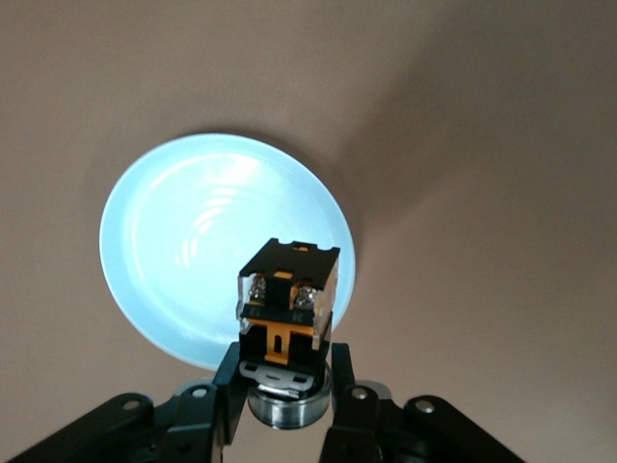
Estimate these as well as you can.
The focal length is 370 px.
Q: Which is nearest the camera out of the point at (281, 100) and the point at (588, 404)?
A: point at (281, 100)
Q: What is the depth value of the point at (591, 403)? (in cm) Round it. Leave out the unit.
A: 32
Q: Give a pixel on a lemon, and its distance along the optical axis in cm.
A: Not in the image
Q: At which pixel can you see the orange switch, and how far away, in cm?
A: (286, 307), 12 cm
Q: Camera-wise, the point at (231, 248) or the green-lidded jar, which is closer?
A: Green-lidded jar not visible
